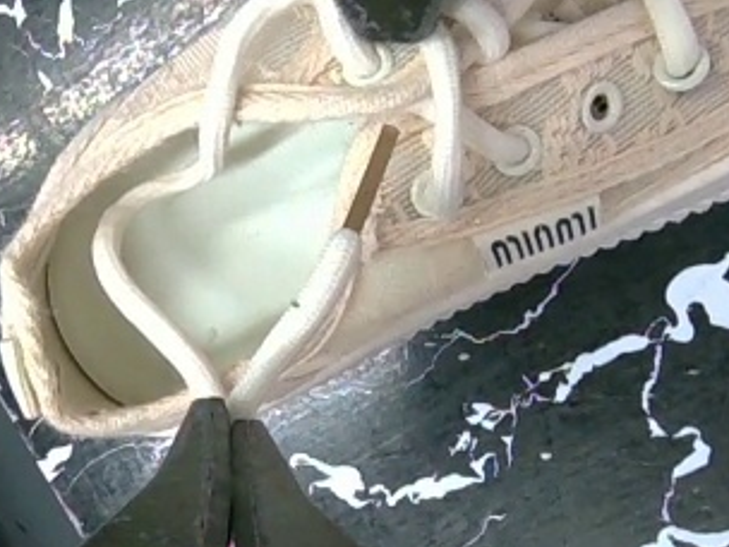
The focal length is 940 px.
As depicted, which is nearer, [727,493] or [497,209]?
[497,209]

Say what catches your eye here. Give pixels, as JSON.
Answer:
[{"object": "thin white lace", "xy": [305, 293]}]

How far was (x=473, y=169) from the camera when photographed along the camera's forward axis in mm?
166

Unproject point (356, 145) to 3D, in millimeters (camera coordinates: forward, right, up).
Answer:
(157, -2, 21)

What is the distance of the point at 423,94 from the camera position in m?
0.155

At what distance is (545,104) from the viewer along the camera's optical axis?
167 millimetres

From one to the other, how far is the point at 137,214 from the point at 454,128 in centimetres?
6.1

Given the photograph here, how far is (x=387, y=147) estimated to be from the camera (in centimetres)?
15.6

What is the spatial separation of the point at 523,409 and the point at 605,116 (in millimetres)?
91

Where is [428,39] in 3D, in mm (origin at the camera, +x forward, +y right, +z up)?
(151, 10, 36)

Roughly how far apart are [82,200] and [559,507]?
0.144m

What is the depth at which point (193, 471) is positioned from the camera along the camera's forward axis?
0.112 m

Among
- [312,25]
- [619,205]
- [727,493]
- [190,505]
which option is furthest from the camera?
[727,493]

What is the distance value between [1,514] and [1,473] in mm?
13

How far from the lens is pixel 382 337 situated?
0.560 feet

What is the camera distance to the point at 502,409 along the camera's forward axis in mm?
241

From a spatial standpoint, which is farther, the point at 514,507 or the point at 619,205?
the point at 514,507

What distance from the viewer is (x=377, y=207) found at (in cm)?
15.8
